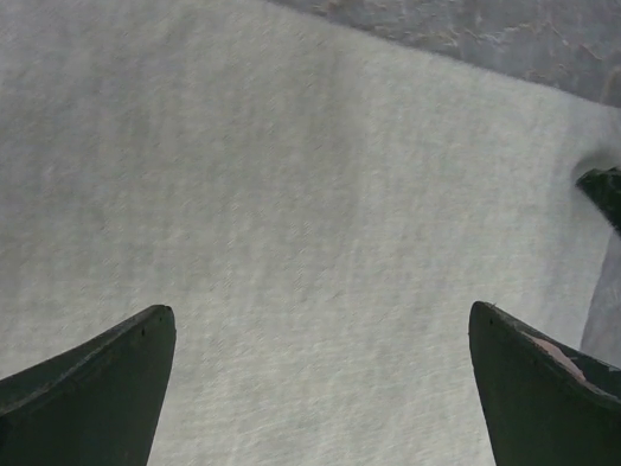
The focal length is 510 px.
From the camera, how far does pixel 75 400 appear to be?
0.295 feet

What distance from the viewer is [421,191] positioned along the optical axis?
251 millimetres

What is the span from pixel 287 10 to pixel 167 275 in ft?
0.350

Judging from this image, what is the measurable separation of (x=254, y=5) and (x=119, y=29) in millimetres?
49

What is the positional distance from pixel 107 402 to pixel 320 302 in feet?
0.437

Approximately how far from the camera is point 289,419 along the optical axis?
231 millimetres

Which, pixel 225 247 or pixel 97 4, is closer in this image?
pixel 97 4

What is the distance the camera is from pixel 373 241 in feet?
0.785

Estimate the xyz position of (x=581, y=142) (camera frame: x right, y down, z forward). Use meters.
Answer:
(0.177, -0.059, 0.329)

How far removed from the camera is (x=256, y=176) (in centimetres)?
19.7

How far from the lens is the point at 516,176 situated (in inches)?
11.59

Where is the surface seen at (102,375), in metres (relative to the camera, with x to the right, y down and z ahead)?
(-0.041, 0.028, 0.101)

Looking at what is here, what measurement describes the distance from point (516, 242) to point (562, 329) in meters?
0.105

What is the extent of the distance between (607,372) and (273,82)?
0.148m

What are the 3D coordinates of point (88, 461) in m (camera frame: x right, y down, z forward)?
(-0.041, 0.043, 0.094)

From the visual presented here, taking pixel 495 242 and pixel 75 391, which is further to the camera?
pixel 495 242

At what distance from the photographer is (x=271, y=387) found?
0.725 feet

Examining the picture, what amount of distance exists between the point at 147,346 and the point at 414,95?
168 mm

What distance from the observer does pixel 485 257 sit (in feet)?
0.959

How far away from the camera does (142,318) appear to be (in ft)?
0.427

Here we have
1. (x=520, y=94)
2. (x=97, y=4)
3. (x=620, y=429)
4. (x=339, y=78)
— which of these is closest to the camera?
(x=620, y=429)

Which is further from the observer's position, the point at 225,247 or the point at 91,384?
the point at 225,247

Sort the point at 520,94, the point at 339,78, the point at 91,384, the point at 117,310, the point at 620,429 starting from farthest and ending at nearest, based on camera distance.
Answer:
1. the point at 520,94
2. the point at 339,78
3. the point at 117,310
4. the point at 91,384
5. the point at 620,429
